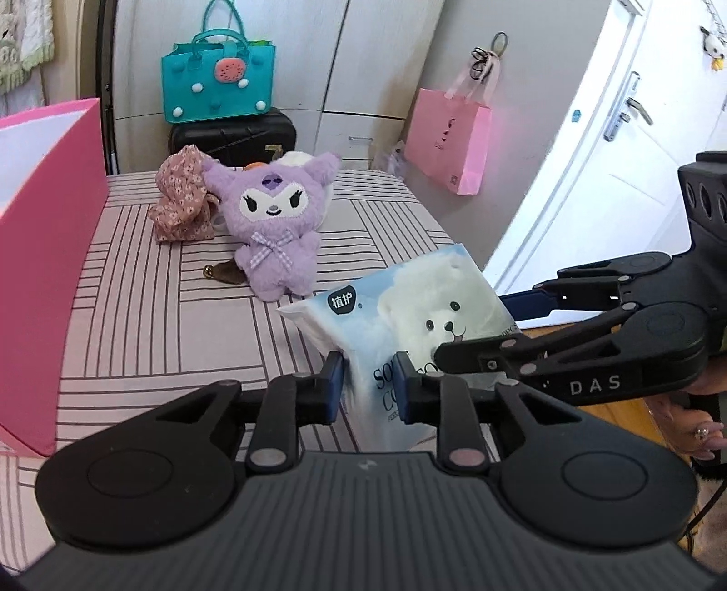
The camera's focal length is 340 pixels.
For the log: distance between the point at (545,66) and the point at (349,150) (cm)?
77.8 cm
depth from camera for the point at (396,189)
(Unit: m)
0.435 m
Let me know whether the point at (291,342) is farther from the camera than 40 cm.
No
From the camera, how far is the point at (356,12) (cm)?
82.2 cm
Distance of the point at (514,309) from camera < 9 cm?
No
